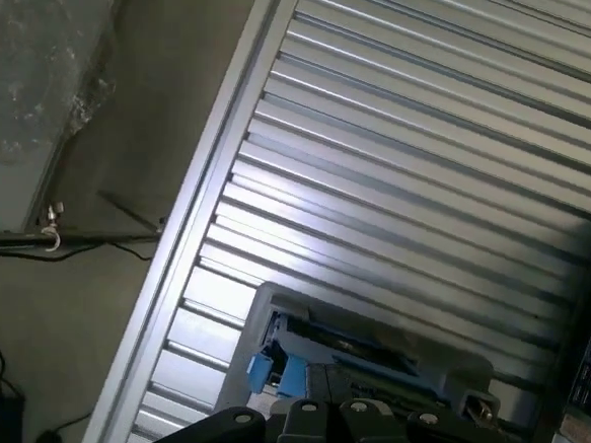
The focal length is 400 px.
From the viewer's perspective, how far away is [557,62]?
35.6cm

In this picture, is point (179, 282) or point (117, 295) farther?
point (117, 295)

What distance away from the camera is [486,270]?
34.9 cm

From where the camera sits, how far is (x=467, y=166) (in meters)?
0.354

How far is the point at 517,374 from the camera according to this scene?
345mm

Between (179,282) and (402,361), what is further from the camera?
(179,282)

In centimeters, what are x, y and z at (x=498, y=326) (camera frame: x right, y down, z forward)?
(17.7, 9.2, 34.7)

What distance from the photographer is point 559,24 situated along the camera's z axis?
358mm

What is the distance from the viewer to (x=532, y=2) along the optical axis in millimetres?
360

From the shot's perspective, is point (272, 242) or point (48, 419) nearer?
point (272, 242)

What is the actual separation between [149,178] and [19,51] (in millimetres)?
447

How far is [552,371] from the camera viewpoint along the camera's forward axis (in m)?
0.339

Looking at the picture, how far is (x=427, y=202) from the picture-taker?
353 millimetres

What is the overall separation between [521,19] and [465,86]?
0.081 m

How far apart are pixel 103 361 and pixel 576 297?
4.031ft

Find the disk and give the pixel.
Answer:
(359,347)

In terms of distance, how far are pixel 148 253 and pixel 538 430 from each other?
3.576 ft

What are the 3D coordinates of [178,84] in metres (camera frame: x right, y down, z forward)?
(-0.362, -0.425, 1.231)
